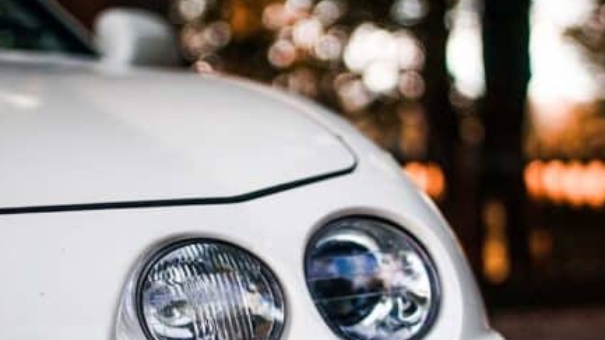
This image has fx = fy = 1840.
Prompt: distance camera the headlight lens near column 210, row 307
Answer in m. Just the number.
Response: 1.22

